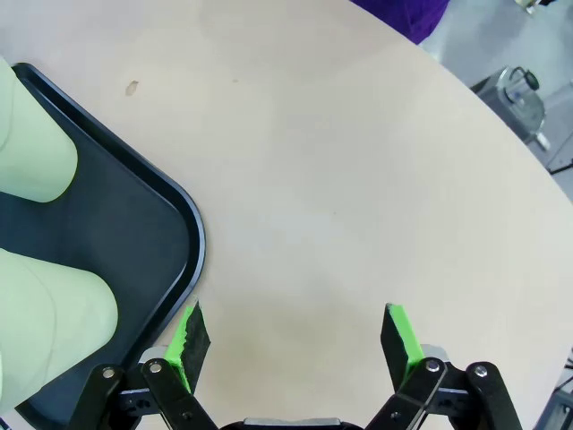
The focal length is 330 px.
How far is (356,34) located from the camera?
0.964 ft

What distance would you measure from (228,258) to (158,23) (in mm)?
247

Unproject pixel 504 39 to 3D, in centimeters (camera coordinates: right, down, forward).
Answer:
(139.4, -119.7, 155.0)

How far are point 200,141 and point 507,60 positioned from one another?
6.911 feet

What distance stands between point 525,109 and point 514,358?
1.11 m

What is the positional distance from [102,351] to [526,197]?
441 millimetres

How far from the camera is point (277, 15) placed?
0.937 ft

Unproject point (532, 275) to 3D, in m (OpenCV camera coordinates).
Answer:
(0.262, 0.057, 0.281)

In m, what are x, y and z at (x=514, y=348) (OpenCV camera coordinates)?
(0.236, 0.132, 0.268)

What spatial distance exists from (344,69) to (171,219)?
0.21 m

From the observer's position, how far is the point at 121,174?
0.24m

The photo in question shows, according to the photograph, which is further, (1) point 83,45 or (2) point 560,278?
(2) point 560,278

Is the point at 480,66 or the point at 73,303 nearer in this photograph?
the point at 73,303

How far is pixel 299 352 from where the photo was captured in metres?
0.24

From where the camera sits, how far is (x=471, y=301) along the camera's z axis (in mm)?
267

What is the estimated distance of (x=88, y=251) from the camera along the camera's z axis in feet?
0.75

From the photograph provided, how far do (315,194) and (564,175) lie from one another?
6.054 feet

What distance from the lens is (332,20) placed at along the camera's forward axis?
0.29 meters

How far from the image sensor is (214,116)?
0.856 feet

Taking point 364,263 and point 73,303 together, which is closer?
point 73,303

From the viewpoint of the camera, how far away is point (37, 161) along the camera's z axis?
17.6 centimetres

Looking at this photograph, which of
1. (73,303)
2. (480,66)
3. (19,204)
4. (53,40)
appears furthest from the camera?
(480,66)

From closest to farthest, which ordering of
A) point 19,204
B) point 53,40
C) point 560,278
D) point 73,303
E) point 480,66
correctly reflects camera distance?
point 73,303 < point 19,204 < point 53,40 < point 560,278 < point 480,66
